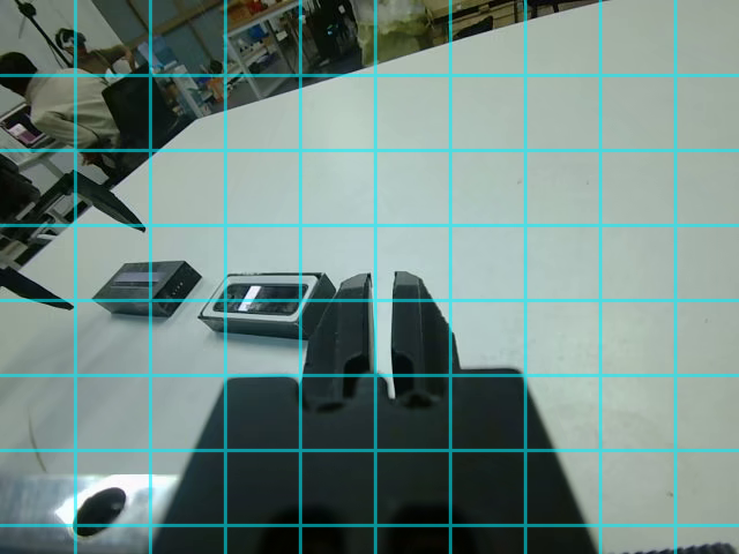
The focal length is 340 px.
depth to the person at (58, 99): 159.7 cm
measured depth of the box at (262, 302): 26.4 cm
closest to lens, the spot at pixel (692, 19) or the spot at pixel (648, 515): the spot at pixel (648, 515)
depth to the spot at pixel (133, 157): 178.2 cm
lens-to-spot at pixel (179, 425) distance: 24.2 cm
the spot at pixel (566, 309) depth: 19.1 cm
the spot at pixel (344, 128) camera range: 49.3 cm
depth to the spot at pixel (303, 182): 42.7 cm
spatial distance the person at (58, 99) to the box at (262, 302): 220.5 cm
